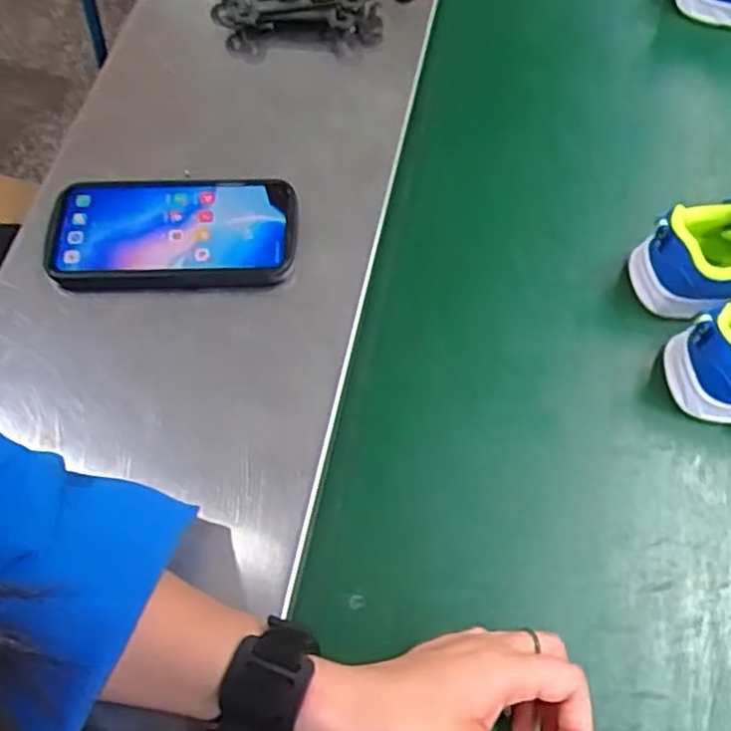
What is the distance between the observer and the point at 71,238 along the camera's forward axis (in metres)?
0.489

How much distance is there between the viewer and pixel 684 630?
15.81 inches

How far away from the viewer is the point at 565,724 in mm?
344

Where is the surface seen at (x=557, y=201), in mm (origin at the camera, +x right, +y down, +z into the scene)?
(142, -121, 542)

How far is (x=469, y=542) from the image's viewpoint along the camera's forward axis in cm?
41.9

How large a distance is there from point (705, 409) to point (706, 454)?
2.8 centimetres

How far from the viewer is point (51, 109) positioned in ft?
4.925

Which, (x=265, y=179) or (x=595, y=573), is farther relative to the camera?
(x=265, y=179)

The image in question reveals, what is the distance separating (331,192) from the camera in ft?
1.700

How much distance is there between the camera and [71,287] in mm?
477

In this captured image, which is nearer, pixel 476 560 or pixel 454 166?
pixel 476 560

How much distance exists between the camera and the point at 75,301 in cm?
48.8

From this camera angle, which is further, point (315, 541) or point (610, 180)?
point (610, 180)

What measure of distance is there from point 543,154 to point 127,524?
0.398 m

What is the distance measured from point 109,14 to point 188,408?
1571mm

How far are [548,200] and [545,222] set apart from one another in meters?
0.023

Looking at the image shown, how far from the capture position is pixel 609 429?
452 mm

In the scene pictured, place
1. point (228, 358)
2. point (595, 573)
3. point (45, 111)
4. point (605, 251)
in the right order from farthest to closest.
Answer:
point (45, 111)
point (605, 251)
point (228, 358)
point (595, 573)

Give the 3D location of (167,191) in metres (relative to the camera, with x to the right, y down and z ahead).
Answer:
(-0.133, -0.117, 0.496)

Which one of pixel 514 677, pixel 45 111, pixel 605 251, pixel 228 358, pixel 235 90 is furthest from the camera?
pixel 45 111

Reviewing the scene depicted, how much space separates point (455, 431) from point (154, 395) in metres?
0.187

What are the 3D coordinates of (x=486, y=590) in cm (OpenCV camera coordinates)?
(6.7, 12.5, 40.9)

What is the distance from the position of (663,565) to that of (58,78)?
1.552 m
